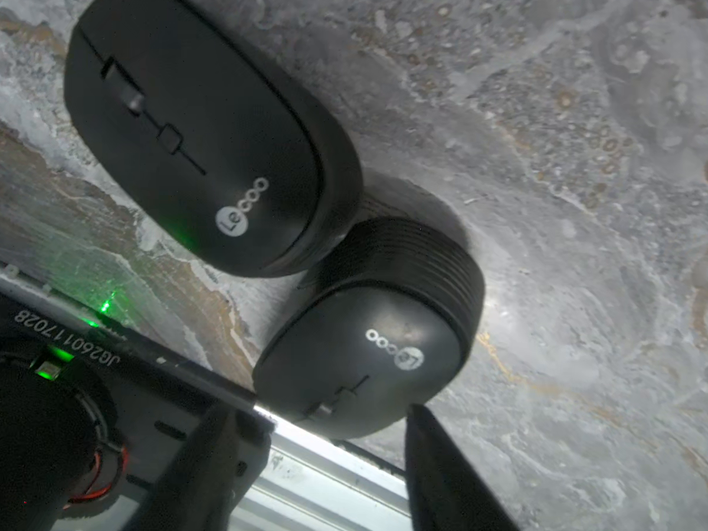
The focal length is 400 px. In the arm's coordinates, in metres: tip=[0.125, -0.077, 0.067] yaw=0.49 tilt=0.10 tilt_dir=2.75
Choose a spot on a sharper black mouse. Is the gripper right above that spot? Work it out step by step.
Sharper black mouse: pixel (373, 337)
Where the gripper would land: (329, 331)
Error right in the image ~ 0.015 m
Error up in the image ~ 0.000 m
Image right, in the arm's axes = (cos(yaw), sin(yaw)) = (cos(0.49), sin(0.49)) = (0.882, 0.471)
Image up, in the arm's axes = (-sin(yaw), cos(yaw)) = (-0.471, 0.882)
Move = error right * image right + error up * image up = 0.015 * (0.882, 0.471) + 0.000 * (-0.471, 0.882) = (0.013, 0.007) m
Target = tip + move = (0.125, -0.077) + (0.013, 0.007) = (0.138, -0.070) m
Distance to move = sqrt(0.013**2 + 0.007**2) = 0.015 m
Lined up (within 0.02 m)? 0.015 < 0.02, so yes
